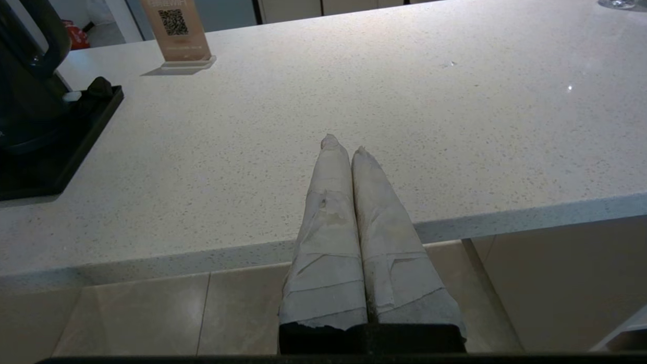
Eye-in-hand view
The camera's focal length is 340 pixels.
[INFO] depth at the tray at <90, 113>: 0.512 meters
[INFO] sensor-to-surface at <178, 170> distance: 0.412 meters
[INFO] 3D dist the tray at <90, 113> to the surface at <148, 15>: 0.213 meters
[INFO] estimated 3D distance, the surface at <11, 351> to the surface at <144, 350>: 0.371 meters
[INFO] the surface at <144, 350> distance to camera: 1.142 meters
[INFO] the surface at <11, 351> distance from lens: 1.038 meters
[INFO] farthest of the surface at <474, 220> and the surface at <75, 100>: the surface at <75, 100>
